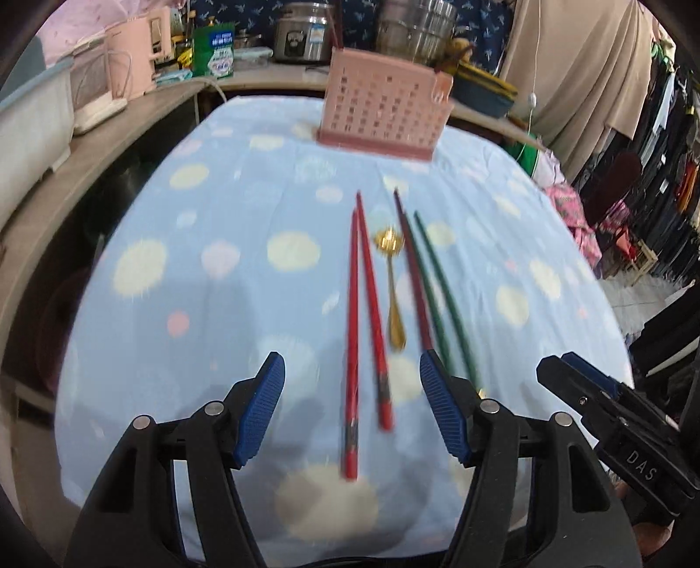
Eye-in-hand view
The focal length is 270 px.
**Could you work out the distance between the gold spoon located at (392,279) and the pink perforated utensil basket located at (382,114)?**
0.243 meters

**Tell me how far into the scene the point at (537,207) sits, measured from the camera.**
0.391 meters

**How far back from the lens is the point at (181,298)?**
0.181 meters

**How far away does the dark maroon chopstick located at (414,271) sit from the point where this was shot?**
0.236 meters

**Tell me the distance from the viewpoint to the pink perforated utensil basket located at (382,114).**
0.313 meters

